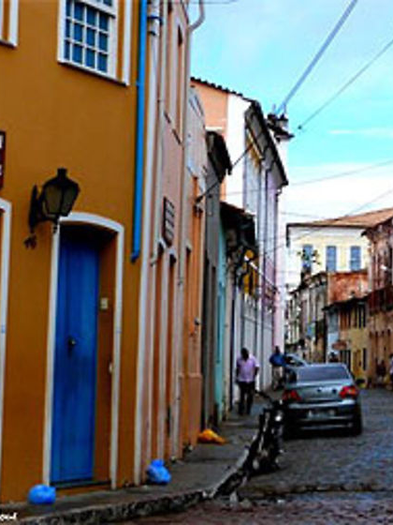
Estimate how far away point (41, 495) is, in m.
12.695
